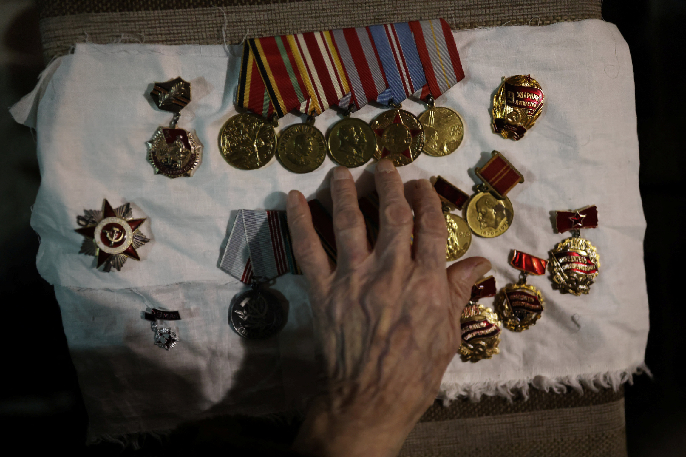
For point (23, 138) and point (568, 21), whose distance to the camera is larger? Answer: point (23, 138)
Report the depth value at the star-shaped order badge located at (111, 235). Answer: ~0.277 metres
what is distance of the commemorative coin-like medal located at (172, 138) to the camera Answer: ~0.276 metres
